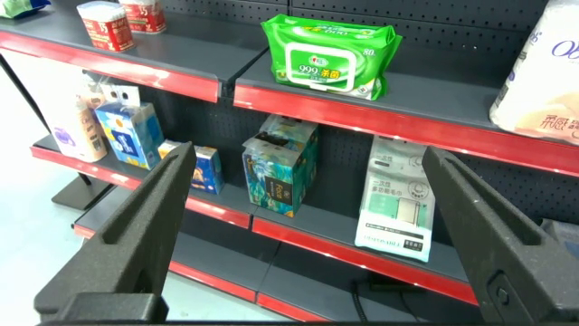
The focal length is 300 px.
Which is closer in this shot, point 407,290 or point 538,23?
point 538,23

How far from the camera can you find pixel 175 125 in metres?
0.98

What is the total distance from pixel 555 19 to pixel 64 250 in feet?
5.20

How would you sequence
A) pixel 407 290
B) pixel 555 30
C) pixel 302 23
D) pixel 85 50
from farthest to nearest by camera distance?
pixel 407 290
pixel 85 50
pixel 302 23
pixel 555 30

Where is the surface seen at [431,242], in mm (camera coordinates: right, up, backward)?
(361, -193, -756)

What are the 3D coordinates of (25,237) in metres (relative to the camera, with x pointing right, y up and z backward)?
(-1.107, -0.300, -1.242)

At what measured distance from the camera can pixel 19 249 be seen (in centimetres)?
120.4

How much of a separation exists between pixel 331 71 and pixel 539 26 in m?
0.27

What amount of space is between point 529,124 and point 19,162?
81.77 inches

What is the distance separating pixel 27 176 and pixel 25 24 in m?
1.11

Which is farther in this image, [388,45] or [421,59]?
[421,59]

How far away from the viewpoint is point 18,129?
1.70 metres

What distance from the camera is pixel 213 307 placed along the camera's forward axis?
1049 mm

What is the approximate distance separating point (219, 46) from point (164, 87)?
0.503ft

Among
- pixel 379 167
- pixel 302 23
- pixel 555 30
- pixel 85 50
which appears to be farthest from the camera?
pixel 379 167

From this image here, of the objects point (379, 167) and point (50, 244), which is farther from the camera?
point (50, 244)

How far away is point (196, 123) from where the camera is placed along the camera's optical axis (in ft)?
3.12

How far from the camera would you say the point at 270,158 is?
2.236 ft

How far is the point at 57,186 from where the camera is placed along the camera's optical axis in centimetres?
143.8

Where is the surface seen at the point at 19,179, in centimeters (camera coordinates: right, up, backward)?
(-133.9, -6.7, -146.7)

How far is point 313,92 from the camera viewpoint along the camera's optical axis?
1.644ft

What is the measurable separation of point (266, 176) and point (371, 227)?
28.2 cm

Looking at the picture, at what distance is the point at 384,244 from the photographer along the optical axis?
2.314 ft
